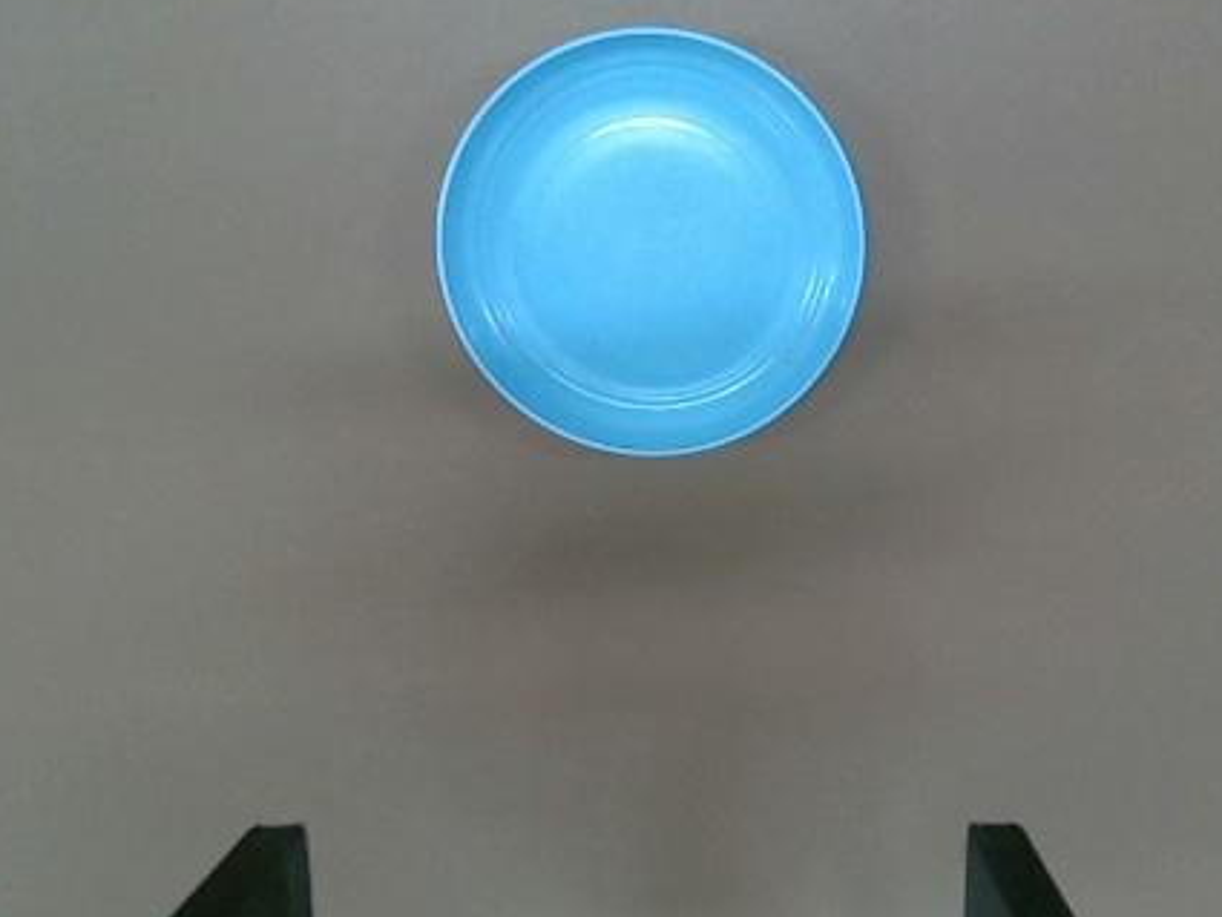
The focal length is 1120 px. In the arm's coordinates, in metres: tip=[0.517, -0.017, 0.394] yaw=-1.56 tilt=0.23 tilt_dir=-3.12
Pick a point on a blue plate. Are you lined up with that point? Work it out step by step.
Blue plate: at (654, 242)
Spot straight below the gripper: (685, 296)
Offset right in the picture ≈ -0.014 m
Offset up in the picture ≈ 0.025 m
Picture right, in the arm's axes = (cos(yaw), sin(yaw)) = (cos(-1.56), sin(-1.56)) = (0.011, -1.000)
Picture up, in the arm's axes = (-sin(yaw), cos(yaw)) = (1.000, 0.011)
Move = offset right × picture right + offset up × picture up = -0.014 × (0.011, -1.000) + 0.025 × (1.000, 0.011) = (0.025, 0.014) m
Goal = tip + move = (0.517, -0.017) + (0.025, 0.014) = (0.542, -0.003) m
Distance to move = √(0.025² + 0.014²) = 0.029 m
Lined up (within 0.02 m)? 0.029 ≥ 0.02, so no
